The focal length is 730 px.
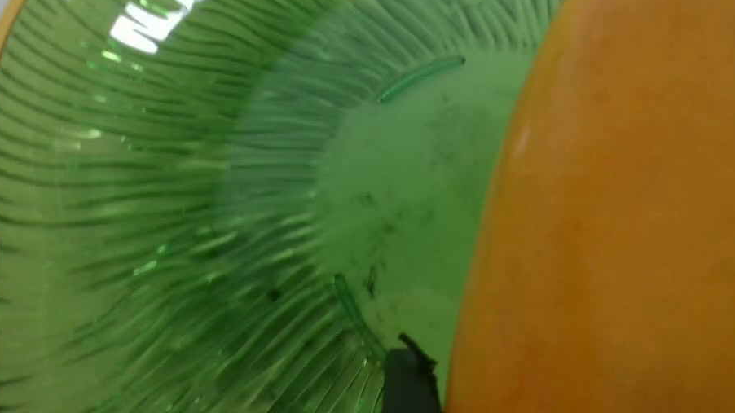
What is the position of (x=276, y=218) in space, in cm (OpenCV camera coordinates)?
(-2.3, 0.3, 18.6)

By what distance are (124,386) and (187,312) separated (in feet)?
0.075

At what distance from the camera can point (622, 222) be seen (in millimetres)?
79

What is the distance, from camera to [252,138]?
191 mm

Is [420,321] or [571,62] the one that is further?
[420,321]

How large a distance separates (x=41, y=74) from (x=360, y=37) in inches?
3.40

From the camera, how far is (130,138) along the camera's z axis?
16.9cm

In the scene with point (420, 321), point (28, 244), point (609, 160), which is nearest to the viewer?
point (609, 160)

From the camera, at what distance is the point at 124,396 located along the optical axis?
0.486ft

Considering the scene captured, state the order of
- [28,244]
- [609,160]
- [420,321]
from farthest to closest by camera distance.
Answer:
[420,321] > [28,244] > [609,160]

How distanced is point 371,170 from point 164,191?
0.186 feet

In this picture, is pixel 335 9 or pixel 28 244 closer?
pixel 28 244

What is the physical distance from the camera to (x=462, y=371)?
0.092 metres

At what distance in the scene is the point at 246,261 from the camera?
17.8 centimetres

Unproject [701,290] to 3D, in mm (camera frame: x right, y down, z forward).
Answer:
(33, 8, 75)

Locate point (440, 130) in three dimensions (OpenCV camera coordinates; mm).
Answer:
(20, -21, 206)

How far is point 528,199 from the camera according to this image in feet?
0.283

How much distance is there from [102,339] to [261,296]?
3.9 centimetres

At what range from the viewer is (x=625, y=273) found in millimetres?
78

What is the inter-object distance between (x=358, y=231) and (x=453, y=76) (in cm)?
5.5

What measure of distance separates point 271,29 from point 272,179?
0.135 feet

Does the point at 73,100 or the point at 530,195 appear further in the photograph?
the point at 73,100

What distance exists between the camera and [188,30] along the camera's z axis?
18.5cm
